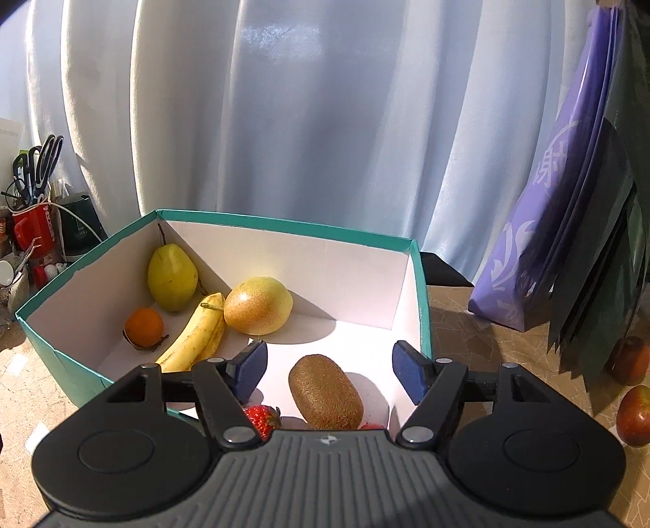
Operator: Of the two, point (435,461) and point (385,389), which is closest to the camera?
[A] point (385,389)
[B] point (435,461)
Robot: [B]
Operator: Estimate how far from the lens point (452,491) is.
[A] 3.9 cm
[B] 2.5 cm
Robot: [A]
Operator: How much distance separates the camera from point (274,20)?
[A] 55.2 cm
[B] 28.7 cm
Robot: [B]
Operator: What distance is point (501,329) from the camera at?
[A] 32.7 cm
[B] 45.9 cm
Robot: [A]
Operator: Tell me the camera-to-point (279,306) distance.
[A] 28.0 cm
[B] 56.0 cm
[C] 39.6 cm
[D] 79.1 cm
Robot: [A]
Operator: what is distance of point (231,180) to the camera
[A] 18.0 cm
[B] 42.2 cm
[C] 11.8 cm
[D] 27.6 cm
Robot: [B]
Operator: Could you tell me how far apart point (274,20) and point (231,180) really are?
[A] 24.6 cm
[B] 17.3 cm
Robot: [A]
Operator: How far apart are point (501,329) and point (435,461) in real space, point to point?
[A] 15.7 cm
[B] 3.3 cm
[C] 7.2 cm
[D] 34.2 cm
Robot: [D]
